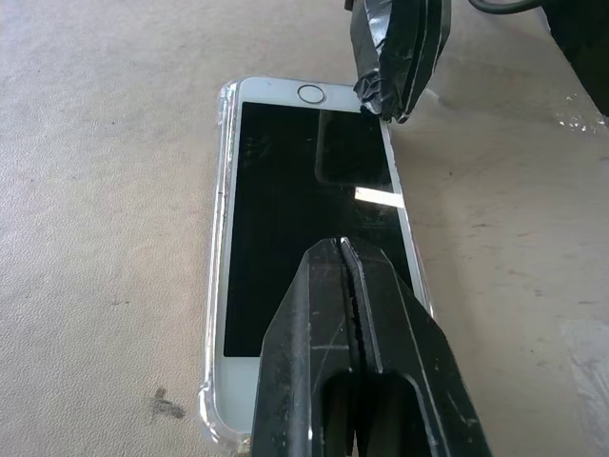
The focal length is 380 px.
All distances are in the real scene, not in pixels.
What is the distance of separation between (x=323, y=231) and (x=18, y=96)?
0.120 meters

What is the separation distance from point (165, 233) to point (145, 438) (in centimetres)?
5.5

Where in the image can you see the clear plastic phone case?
[221,191]

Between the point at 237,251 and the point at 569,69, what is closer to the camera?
the point at 237,251

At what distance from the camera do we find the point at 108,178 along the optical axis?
4.78 inches

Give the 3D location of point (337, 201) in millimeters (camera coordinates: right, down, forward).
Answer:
(11, -9, 126)

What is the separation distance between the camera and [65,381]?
0.087 m

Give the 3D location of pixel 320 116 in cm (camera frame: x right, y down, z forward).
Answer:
(0.6, -4.3, 14.5)

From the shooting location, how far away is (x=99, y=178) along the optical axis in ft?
0.397

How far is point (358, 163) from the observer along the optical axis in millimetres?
135

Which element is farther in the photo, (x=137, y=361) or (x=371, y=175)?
(x=371, y=175)

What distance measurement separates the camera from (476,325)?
0.112 metres

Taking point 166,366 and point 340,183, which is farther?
point 340,183

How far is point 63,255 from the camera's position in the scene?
0.105 meters

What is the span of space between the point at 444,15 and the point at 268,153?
0.080 m

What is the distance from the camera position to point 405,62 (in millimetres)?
130

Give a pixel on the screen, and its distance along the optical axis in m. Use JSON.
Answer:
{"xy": [313, 219], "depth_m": 0.121}

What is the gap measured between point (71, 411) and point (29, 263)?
1.71 inches

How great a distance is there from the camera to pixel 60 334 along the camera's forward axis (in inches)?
3.67
